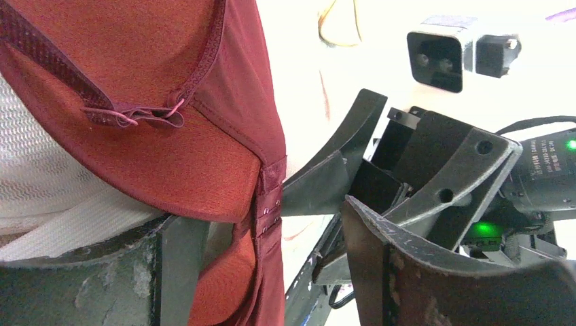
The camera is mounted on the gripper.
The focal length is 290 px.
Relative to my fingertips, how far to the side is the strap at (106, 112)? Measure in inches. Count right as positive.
-2.2
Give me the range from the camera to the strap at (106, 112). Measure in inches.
3.9
